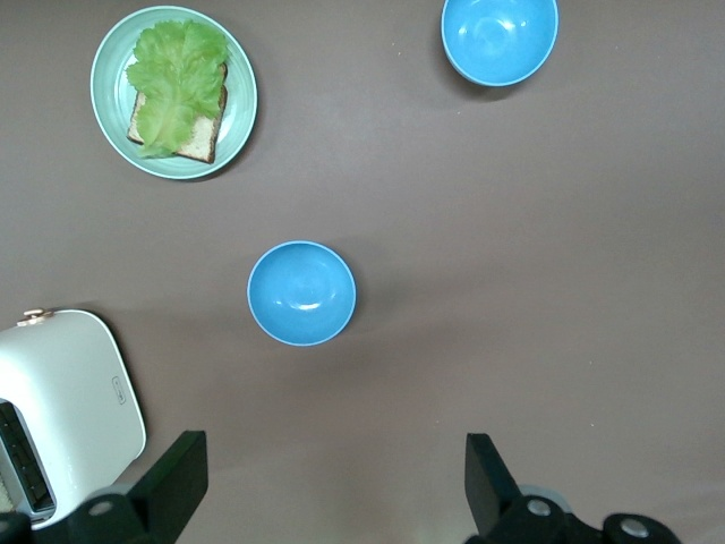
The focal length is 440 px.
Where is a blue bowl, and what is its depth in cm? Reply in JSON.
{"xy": [496, 40], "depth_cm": 54.7}
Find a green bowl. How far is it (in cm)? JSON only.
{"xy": [111, 91], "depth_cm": 53.9}
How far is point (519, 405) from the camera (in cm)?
64.0
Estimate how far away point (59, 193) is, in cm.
57.3
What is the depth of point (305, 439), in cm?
64.2
